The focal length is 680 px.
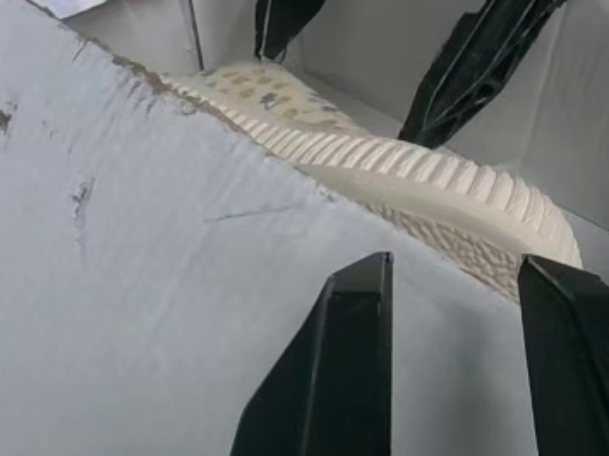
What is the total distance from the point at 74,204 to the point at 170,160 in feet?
0.089

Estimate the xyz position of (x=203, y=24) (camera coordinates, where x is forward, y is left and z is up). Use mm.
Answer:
(281, 40, 82)

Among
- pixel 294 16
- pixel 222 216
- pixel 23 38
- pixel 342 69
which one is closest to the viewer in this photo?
pixel 222 216

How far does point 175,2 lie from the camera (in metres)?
0.269

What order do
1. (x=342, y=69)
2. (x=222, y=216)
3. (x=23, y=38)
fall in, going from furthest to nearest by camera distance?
(x=342, y=69), (x=23, y=38), (x=222, y=216)

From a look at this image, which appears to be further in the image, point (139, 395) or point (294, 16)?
point (294, 16)

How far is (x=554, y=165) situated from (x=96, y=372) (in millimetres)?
181

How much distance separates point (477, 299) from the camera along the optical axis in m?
0.107

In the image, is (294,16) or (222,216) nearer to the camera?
(222,216)

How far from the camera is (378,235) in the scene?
4.55 inches

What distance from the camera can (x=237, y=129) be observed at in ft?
0.444

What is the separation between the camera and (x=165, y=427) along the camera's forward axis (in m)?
0.132

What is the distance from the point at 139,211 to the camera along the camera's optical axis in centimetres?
14.2

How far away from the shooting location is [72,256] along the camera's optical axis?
0.494 ft

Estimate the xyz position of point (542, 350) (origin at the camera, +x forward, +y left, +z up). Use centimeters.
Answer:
(8.1, -3.0, -1.5)

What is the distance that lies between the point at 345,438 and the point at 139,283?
0.085m

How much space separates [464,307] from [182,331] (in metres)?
0.055

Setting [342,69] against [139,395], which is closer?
[139,395]

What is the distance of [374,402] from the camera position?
6.6 centimetres

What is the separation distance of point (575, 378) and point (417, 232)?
2.94 inches

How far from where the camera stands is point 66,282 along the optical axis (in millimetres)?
151

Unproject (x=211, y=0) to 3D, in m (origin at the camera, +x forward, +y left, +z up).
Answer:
(0.278, 0.036, 0.090)

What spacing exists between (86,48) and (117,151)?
26 millimetres
